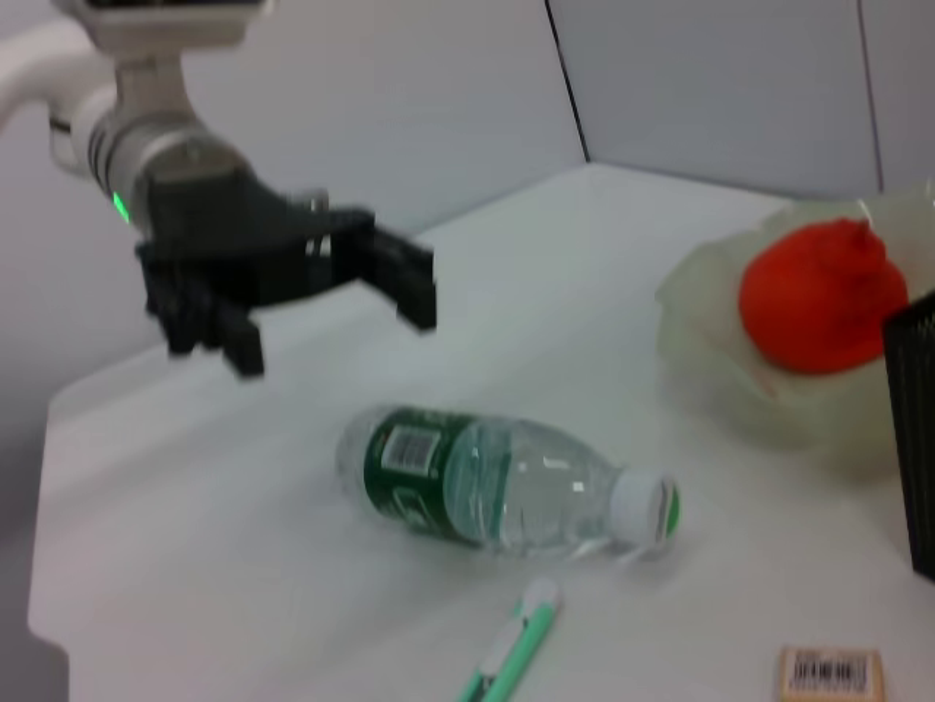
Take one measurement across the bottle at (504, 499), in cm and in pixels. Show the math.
Actual size ~ 5.9 cm
Edges: (492, 547), (524, 421)
Size in the image = sqrt((524 - 492)**2 + (547 - 421)**2) = 130 px
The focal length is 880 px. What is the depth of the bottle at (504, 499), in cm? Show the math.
Distance = focal length * actual size / size in the image = 880 * 5.9 / 130 = 39.9 cm
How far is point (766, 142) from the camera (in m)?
0.708
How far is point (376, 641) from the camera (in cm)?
39.1
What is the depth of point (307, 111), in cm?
86.4
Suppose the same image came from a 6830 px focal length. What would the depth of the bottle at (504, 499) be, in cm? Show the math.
Distance = focal length * actual size / size in the image = 6830 * 5.9 / 130 = 310.0 cm
